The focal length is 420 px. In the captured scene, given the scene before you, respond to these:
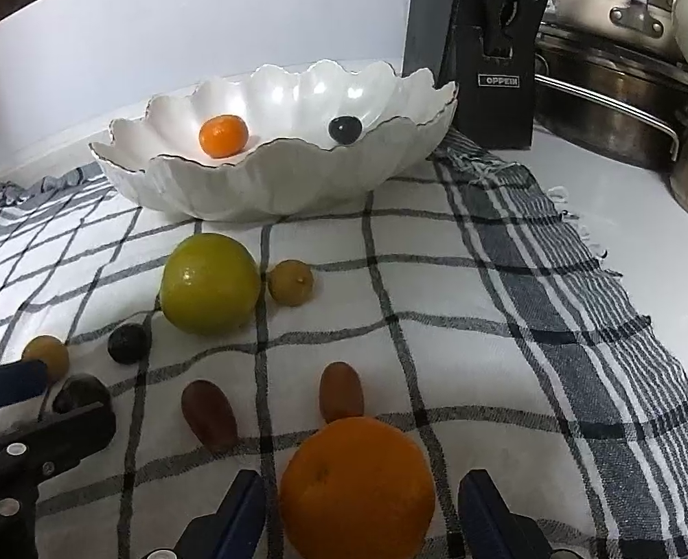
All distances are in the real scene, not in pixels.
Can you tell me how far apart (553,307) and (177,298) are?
0.589 feet

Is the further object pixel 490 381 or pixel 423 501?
pixel 490 381

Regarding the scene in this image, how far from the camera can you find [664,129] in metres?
0.296

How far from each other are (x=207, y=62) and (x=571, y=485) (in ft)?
1.712

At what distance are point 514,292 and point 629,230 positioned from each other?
0.465ft

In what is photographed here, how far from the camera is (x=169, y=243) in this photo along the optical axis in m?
0.272

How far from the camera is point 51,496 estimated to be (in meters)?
0.130

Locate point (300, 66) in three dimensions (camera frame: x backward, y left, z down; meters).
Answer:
(-0.468, 0.054, -0.262)

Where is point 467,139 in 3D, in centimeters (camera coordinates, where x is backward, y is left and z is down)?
(-35.0, -10.6, -12.7)

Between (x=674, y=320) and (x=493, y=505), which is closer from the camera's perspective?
(x=493, y=505)

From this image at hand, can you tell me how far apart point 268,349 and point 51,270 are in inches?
8.44

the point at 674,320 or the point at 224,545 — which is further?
the point at 674,320

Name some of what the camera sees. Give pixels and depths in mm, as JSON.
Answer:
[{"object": "green apple", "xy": [209, 283], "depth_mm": 174}, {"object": "dark grape", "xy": [344, 130], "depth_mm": 352}, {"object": "white scalloped bowl", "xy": [281, 180], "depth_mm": 221}, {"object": "checked cloth", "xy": [494, 330], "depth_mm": 186}, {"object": "orange", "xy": [357, 499], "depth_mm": 96}, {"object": "small mandarin", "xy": [222, 134], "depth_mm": 352}]

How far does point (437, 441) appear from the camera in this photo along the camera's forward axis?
0.469 ft

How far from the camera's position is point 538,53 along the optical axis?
386mm

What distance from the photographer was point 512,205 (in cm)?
28.0

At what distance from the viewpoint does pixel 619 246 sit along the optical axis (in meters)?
0.243

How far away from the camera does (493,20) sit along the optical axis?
291 millimetres
